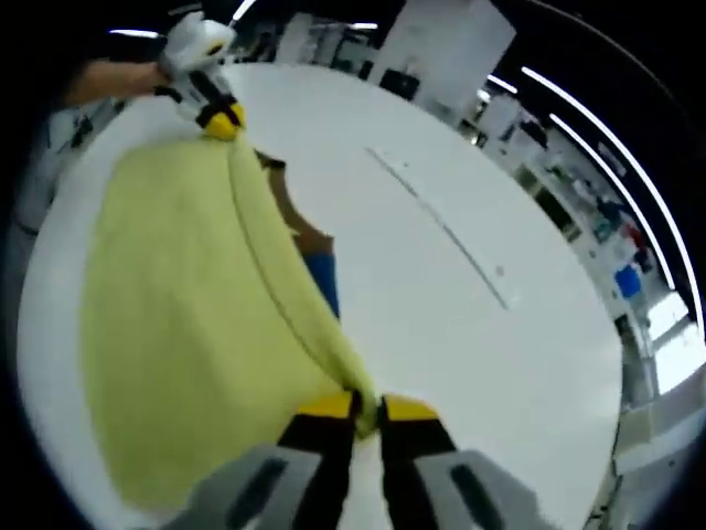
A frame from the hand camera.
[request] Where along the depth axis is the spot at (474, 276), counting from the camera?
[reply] Its depth is about 0.225 m.
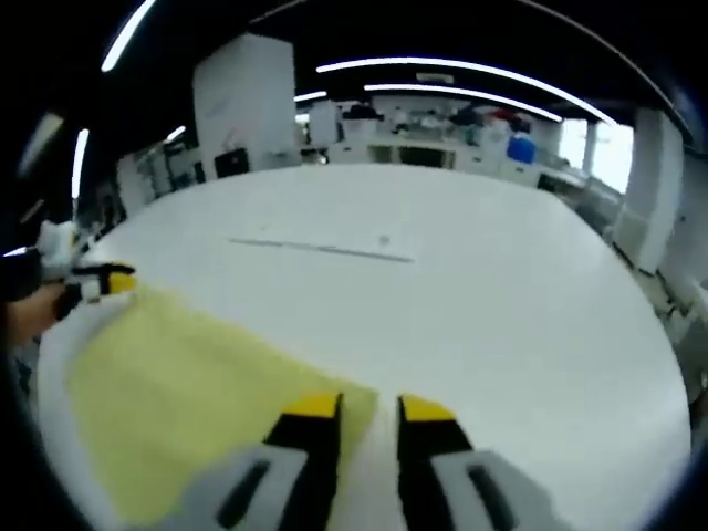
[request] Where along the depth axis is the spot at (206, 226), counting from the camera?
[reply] Its depth is about 0.402 m.
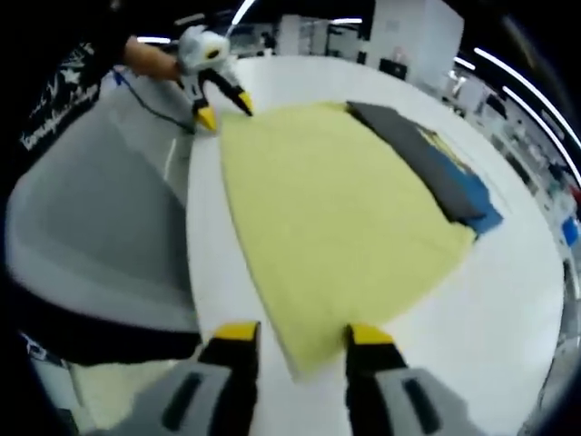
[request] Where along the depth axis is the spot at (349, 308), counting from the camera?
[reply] Its depth is about 0.126 m.
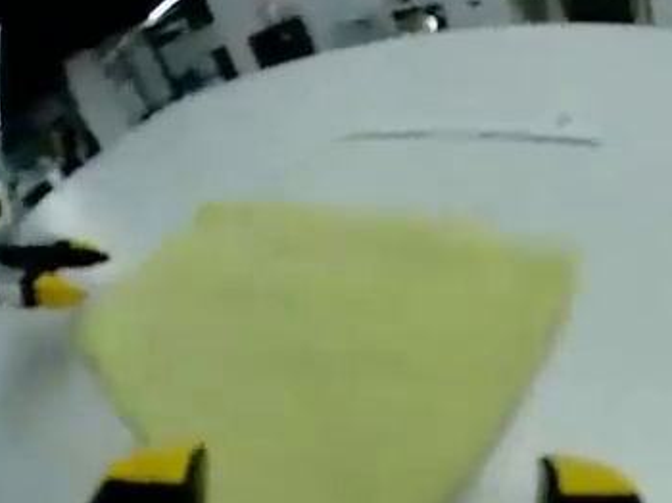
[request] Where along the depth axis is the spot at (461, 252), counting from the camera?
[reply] Its depth is about 0.231 m.
